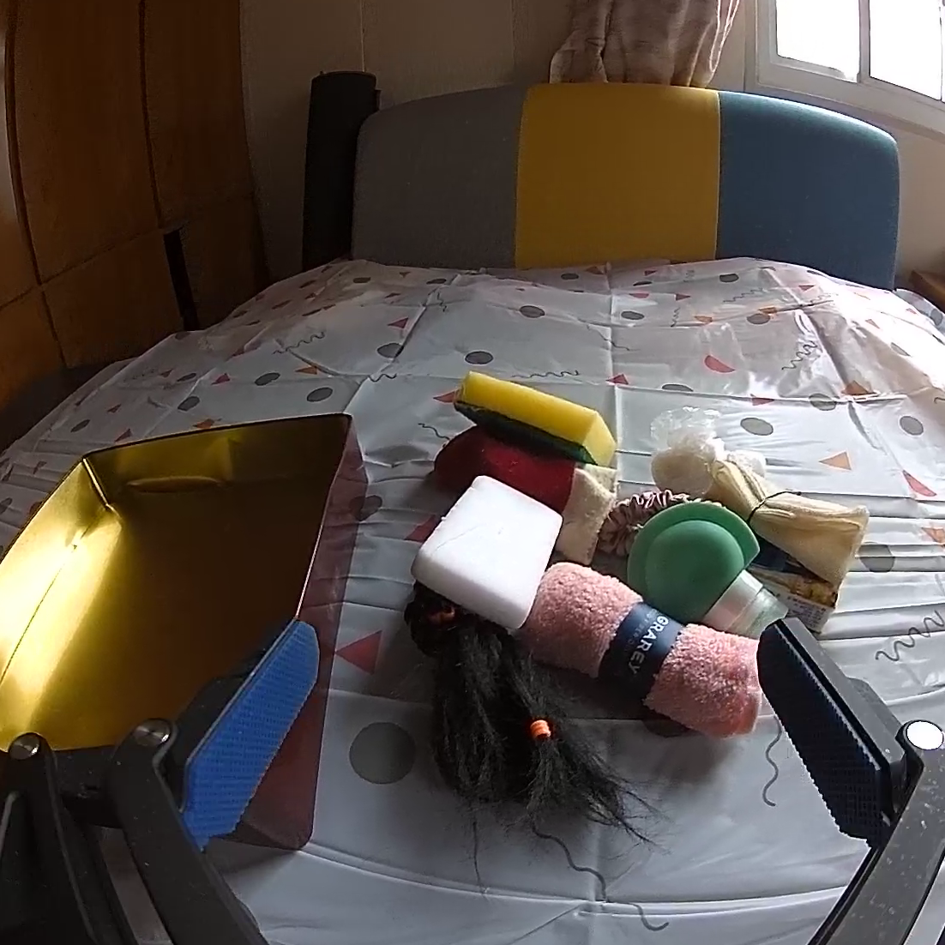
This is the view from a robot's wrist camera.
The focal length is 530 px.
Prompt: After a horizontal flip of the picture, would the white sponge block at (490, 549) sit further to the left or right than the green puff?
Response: right

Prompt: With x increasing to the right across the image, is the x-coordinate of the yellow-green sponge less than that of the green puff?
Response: yes

